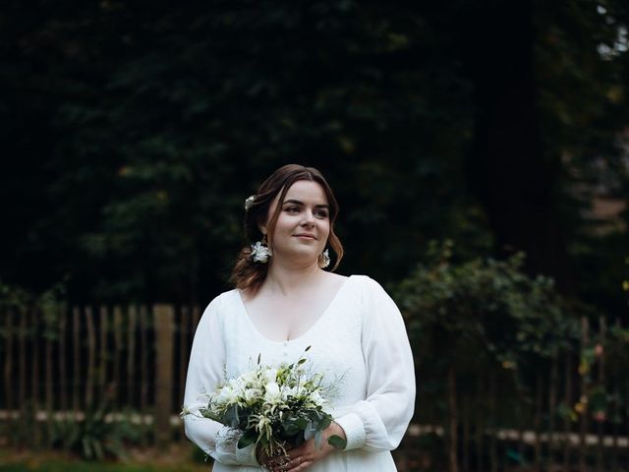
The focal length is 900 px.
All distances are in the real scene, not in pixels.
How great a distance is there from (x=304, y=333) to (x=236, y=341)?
264mm

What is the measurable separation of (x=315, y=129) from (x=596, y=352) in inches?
166

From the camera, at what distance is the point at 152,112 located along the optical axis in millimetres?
10242

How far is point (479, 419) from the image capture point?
748 centimetres

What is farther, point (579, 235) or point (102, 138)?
point (579, 235)

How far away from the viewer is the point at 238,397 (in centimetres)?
299

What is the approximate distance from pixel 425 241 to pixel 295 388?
7833mm

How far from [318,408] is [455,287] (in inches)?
170

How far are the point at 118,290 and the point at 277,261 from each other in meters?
7.59

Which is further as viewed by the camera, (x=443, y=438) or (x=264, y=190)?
(x=443, y=438)

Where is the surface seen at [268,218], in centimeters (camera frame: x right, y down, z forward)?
(-18, -7, 346)

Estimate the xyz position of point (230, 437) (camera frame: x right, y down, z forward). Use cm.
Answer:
(-30, 71, 317)

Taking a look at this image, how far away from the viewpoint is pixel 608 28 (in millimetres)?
8742

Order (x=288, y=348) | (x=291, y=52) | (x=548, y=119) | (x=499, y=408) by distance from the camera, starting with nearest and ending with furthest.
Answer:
(x=288, y=348), (x=499, y=408), (x=291, y=52), (x=548, y=119)

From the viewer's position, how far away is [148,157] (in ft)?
32.8

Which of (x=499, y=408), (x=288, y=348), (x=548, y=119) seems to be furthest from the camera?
(x=548, y=119)

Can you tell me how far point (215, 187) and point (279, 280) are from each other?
673 cm

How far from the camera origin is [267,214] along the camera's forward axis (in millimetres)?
3477

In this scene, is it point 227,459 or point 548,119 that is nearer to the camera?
point 227,459

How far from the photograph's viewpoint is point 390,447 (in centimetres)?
321

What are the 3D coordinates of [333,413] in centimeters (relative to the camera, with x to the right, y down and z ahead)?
(7, 64, 321)

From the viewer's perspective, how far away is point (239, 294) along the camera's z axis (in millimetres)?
3551

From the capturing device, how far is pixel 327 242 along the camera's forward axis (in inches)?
144
